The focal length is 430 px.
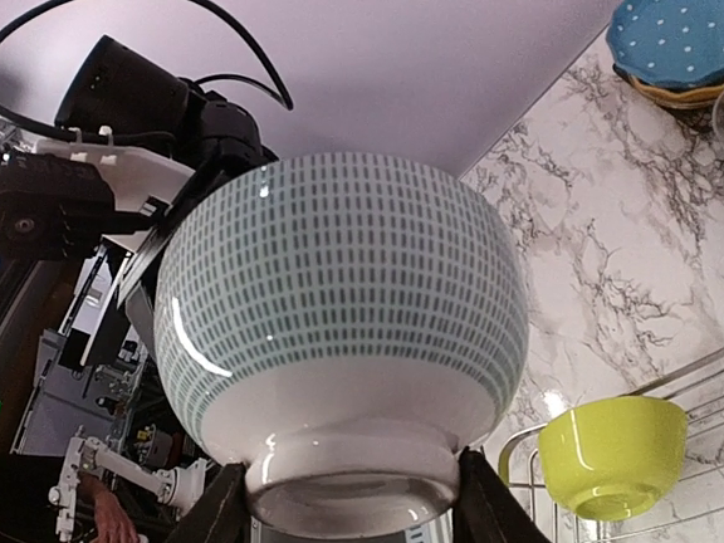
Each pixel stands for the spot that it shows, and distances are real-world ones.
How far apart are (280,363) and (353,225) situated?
0.090ft

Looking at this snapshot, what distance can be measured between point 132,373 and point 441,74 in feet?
10.621

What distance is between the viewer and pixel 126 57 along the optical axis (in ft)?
0.593

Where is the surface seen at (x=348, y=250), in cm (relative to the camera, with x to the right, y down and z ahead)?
(-0.2, -0.4, 7.4)

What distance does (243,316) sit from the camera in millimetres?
76

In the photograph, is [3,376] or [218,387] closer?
[218,387]

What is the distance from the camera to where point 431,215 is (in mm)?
80

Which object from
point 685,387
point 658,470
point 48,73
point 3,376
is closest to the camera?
point 658,470

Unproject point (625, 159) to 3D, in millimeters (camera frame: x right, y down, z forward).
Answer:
(299, -124, 418)

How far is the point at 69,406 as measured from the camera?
2.874 metres

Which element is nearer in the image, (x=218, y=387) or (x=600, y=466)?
(x=218, y=387)

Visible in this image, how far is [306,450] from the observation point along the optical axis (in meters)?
0.073

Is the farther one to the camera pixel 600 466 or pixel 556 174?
pixel 556 174

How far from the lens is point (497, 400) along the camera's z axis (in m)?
0.090

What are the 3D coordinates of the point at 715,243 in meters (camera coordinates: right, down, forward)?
(0.316, -0.023, 0.297)

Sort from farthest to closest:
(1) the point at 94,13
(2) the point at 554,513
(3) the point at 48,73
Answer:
(3) the point at 48,73, (1) the point at 94,13, (2) the point at 554,513

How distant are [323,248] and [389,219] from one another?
13mm

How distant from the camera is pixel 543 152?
1.764 ft

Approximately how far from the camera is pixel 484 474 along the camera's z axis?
0.083 metres

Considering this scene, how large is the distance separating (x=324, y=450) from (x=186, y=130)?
205 mm

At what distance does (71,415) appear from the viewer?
2.836 metres

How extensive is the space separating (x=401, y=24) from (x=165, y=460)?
2.827m

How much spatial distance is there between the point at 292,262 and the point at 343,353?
0.059 feet
